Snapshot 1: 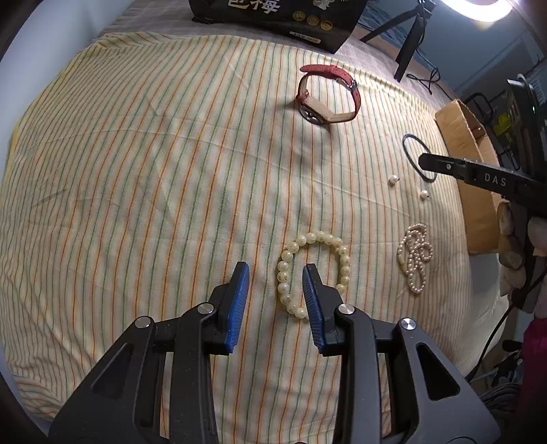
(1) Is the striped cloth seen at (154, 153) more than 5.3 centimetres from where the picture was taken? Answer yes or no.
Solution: yes
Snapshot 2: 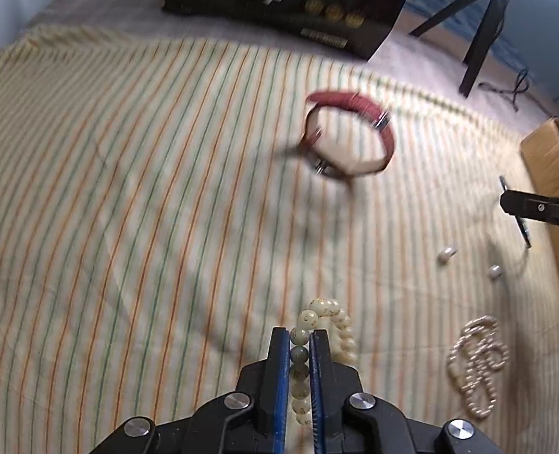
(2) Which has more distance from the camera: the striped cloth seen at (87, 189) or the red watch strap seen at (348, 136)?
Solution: the red watch strap
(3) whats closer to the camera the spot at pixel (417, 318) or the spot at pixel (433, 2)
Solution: the spot at pixel (417, 318)
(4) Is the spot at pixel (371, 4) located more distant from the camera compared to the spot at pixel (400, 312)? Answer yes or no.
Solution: yes
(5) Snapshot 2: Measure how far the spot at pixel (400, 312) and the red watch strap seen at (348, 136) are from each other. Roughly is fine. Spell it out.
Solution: thirteen centimetres
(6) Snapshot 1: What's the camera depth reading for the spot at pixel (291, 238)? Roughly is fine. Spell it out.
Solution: fifteen centimetres
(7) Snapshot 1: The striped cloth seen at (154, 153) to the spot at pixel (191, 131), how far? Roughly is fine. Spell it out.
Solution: three centimetres
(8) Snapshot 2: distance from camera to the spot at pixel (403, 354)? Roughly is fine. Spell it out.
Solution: seventeen centimetres
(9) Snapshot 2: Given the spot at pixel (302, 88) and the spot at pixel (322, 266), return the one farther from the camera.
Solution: the spot at pixel (302, 88)
